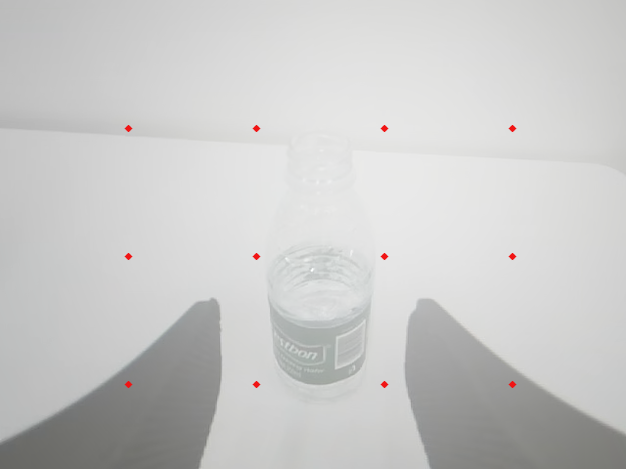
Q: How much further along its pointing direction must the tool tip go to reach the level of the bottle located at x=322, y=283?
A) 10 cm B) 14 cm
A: A
